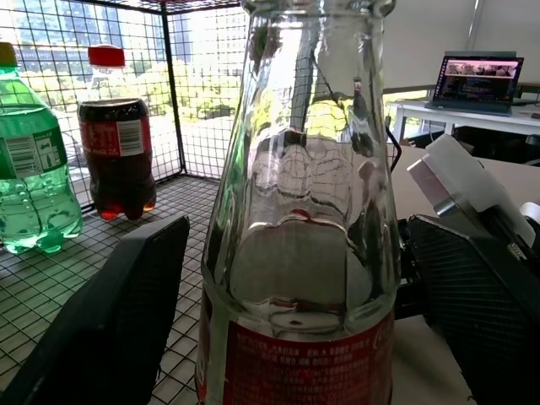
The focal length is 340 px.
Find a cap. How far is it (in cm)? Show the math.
Pixel: (102, 55)
Opposite edges: (89, 56), (124, 56)
Size in the image = 124 − 89 = 35 px
True size ≈ 2.9 cm
Depth = focal length × true size ÷ size in the image = 340 × 2.9 ÷ 35 = 28.2 cm
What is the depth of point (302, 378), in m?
0.070
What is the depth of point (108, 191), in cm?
32.3
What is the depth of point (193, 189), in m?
0.421
